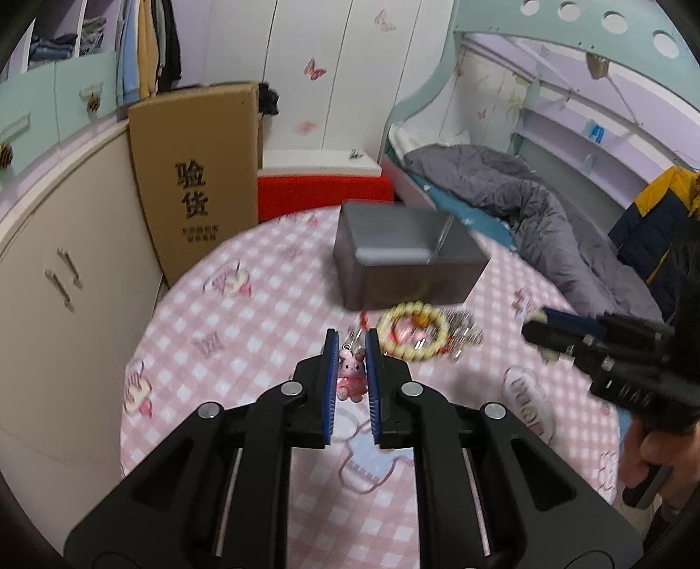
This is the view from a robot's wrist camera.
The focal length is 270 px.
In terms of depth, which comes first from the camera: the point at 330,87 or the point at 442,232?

point at 442,232

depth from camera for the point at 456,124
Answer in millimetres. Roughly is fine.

1591

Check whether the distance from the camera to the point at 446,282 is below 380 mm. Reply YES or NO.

YES

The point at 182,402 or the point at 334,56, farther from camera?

point at 334,56

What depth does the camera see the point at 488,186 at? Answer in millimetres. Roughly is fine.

1121

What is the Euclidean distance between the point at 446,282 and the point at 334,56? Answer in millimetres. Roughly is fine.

1474

